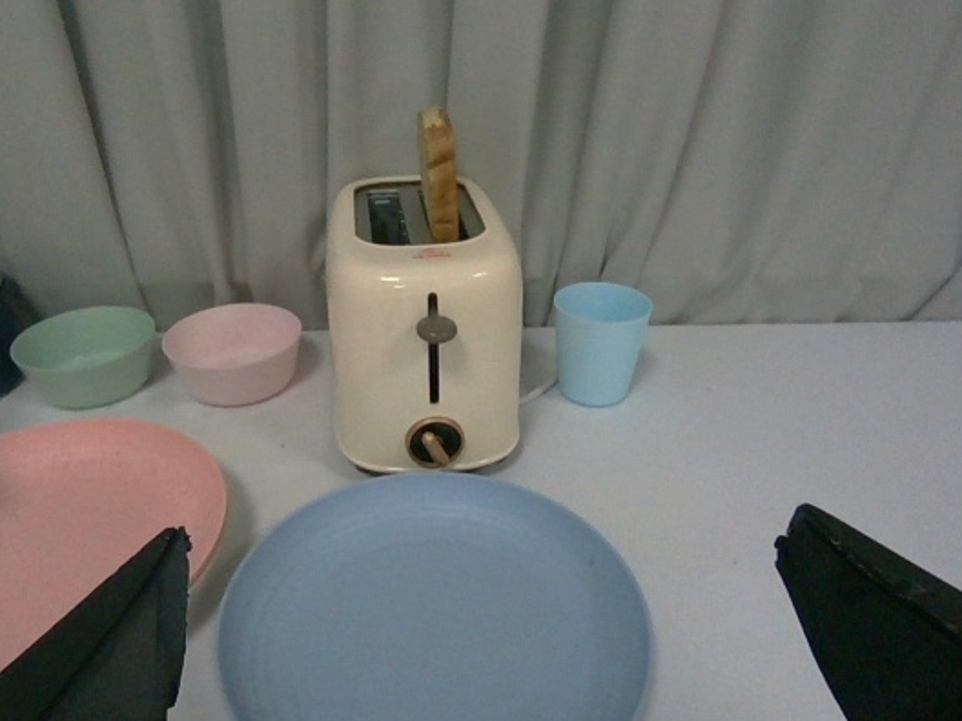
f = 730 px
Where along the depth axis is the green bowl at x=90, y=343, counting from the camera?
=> Its depth is about 67.1cm.
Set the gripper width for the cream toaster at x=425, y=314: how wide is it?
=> 12.5cm, roughly.
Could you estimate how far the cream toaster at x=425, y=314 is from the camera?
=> Approximately 44.6cm.
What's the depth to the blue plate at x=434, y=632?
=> Depth: 39.9cm.
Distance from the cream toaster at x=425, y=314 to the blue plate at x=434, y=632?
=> roughly 18.5cm
